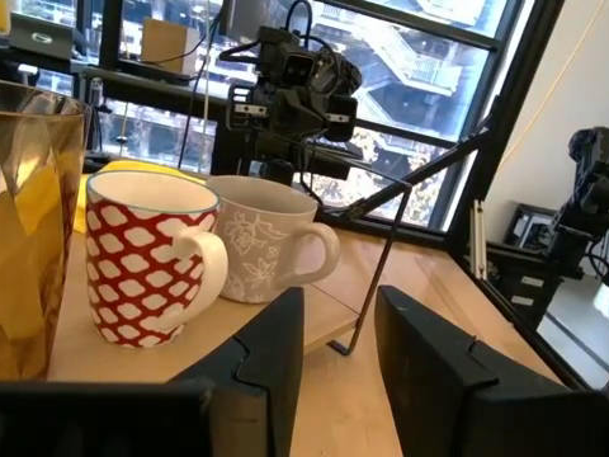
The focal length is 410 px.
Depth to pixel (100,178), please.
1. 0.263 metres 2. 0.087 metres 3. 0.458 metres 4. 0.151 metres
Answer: 1.
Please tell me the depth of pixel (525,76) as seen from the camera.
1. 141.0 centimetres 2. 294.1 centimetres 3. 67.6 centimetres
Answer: 3.
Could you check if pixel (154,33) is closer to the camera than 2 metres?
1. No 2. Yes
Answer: 2.
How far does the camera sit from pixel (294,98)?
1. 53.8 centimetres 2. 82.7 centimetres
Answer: 1.
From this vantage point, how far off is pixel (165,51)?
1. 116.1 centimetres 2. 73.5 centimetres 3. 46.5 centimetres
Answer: 1.
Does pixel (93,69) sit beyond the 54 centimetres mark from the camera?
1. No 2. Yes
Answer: 2.
